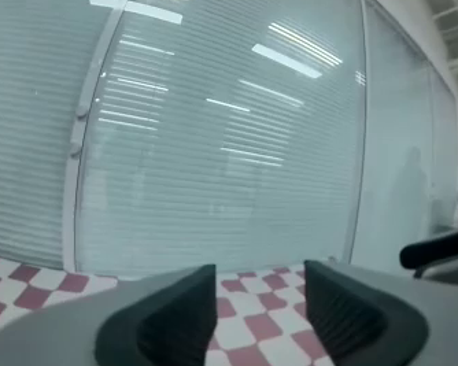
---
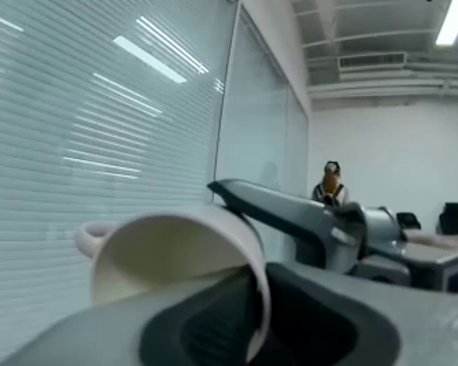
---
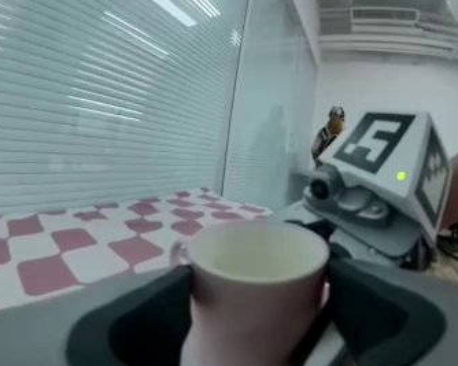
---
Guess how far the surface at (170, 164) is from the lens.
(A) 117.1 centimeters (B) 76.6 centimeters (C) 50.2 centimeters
(B)

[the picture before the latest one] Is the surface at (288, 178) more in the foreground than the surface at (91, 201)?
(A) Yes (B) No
(B)

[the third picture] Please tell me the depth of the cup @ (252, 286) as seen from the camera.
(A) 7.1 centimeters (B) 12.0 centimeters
(A)

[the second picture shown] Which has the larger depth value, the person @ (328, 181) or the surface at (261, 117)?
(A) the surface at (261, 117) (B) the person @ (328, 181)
(B)

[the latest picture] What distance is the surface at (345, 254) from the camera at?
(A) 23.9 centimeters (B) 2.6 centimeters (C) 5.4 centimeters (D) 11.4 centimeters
(D)

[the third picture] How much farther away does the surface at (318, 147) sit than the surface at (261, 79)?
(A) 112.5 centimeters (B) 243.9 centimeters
(A)

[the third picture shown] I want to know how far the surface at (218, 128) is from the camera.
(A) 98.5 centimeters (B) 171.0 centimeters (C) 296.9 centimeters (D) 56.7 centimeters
(A)

